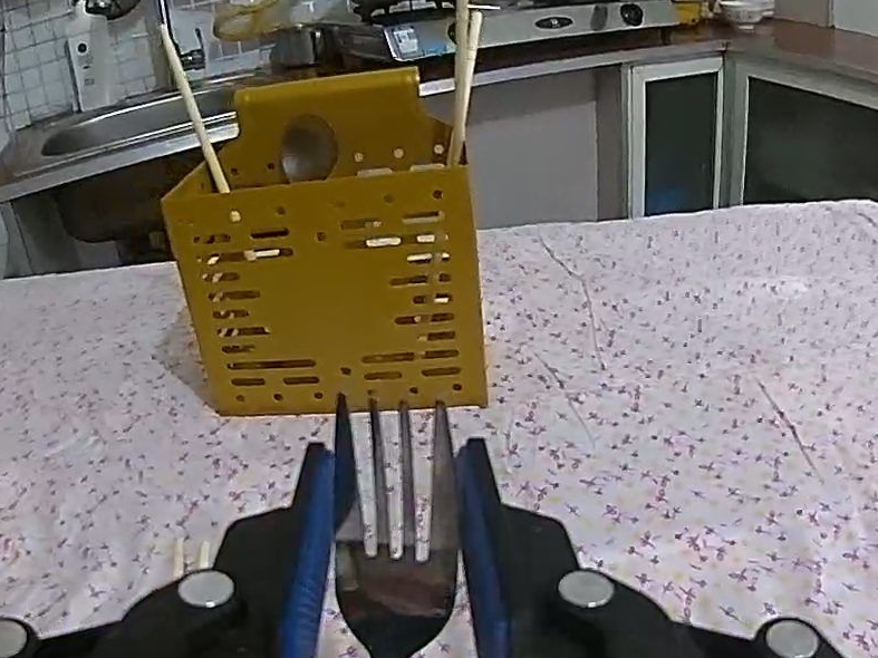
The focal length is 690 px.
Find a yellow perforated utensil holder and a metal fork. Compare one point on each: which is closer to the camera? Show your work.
Yellow perforated utensil holder: at (336, 286), depth: about 33.5 cm
Metal fork: at (392, 598), depth: about 10.4 cm
Comparison: 10.4 < 33.5
Closer to the camera: metal fork
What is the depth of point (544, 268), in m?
0.477
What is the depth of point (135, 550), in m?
0.284
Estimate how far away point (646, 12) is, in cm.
133.0
